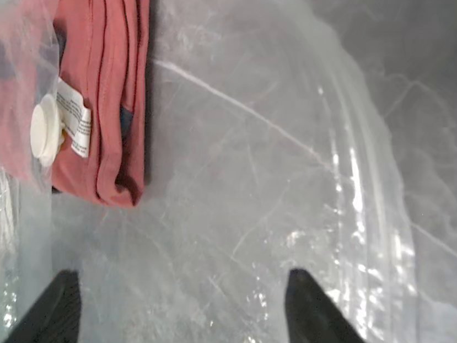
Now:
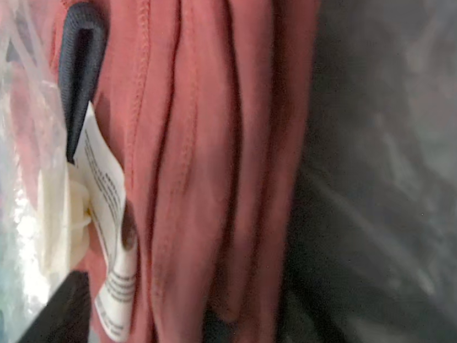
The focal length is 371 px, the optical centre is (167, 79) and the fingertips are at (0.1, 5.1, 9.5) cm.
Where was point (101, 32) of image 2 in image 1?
[60, 39]
